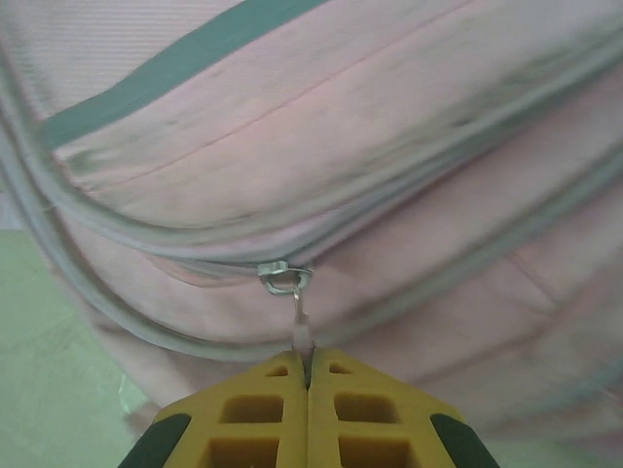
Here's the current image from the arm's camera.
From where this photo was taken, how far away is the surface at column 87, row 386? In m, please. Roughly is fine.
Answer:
Depth: 0.21 m.
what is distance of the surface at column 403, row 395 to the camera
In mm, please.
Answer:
70 mm from the camera.
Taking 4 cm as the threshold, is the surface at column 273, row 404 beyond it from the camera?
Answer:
Yes
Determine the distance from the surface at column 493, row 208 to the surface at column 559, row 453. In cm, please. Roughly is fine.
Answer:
~11 cm
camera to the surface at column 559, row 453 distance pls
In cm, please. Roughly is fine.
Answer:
That's 16 cm.
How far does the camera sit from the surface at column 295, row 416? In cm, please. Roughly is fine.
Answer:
Depth: 6 cm.
